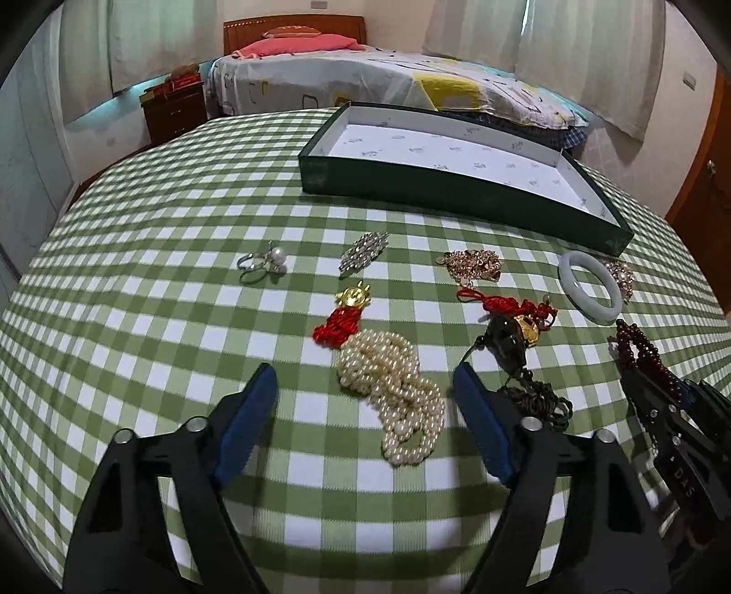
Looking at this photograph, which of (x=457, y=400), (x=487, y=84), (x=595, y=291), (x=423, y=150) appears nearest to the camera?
(x=457, y=400)

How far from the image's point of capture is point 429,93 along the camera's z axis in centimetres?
46.0

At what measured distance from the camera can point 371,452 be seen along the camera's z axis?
105mm

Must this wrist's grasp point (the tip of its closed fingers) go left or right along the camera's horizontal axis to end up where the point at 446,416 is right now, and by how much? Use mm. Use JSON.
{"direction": "right", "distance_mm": 37}

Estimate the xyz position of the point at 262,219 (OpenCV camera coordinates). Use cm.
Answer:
(-7.8, -5.6, 19.7)

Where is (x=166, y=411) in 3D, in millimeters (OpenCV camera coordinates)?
(-99, 58, 104)

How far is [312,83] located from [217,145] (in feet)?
1.799

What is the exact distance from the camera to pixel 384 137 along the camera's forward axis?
31.2cm

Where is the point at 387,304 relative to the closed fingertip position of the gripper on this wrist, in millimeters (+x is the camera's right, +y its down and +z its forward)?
(12, -29, 24)

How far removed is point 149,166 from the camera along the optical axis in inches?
10.95

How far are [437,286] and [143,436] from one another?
0.606 ft

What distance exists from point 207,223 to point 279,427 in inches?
6.59

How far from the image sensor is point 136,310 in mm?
138

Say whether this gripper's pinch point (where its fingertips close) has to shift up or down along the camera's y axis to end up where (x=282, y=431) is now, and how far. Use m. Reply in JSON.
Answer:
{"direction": "down", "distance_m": 0.024}

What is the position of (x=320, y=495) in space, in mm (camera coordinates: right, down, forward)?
(-18, 81, 92)

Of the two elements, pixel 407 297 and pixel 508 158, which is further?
pixel 508 158

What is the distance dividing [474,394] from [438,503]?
52 mm

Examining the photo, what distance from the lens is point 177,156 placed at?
290 millimetres

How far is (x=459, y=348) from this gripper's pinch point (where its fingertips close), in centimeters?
5.0

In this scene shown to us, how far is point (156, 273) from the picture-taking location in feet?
0.520

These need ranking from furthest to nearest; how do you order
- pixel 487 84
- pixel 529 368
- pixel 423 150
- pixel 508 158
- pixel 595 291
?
pixel 487 84
pixel 508 158
pixel 423 150
pixel 595 291
pixel 529 368

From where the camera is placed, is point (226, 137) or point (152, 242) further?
point (226, 137)

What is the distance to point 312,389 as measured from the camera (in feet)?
0.399

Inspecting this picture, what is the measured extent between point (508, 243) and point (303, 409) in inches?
7.30

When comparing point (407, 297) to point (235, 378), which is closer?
point (235, 378)

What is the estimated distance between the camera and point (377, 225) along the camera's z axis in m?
0.198
